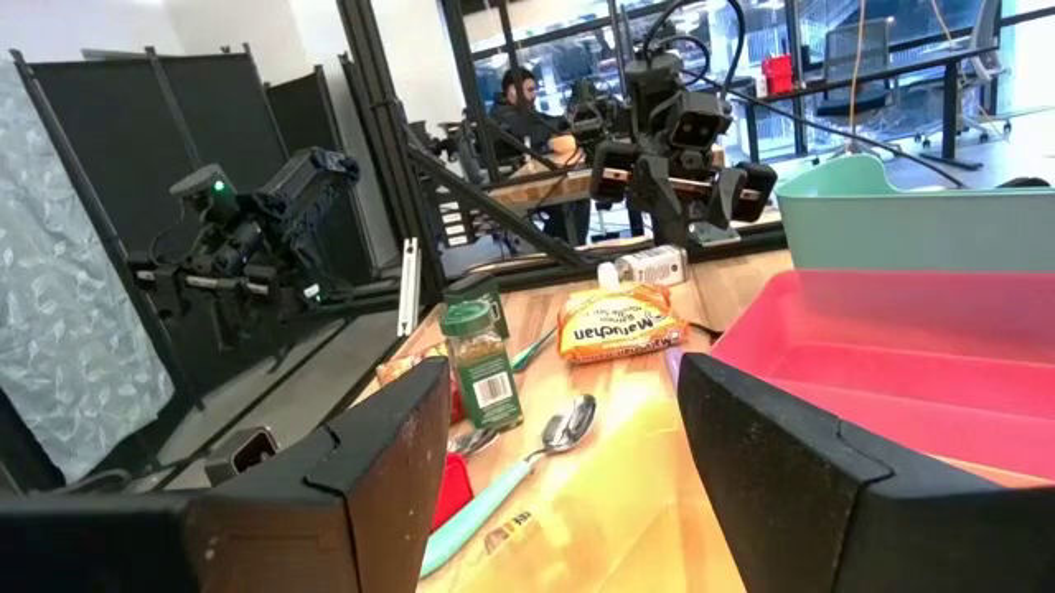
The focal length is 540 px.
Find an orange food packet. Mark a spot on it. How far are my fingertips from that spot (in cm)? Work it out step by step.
Where the fingertips would meet: at (578, 384), depth ≈ 10.9 cm
Orange food packet: at (620, 322), depth ≈ 52.8 cm
Forward = object depth − fingertip depth = 52.8 − 10.9 = 41.9 cm
Right of the fingertips ≈ 8.2 cm
Down from the fingertips ≈ 1.0 cm
Total distance = √(forward² + right² + down²) = √(41.9² + 8.2² + 1.0²) = 42.7 cm
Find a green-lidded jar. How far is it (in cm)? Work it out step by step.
Pixel: (478, 354)
Edges: (464, 303), (498, 427)
Size in the image = √((498 − 464)² + (427 − 303)²) = 129 px
Actual size ≈ 10.5 cm
Distance = focal length × actual size ÷ size in the image = 540 × 10.5 ÷ 129 = 44.0 cm
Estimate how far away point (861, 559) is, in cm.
5.9
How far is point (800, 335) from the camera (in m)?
0.49
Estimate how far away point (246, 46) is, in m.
3.49
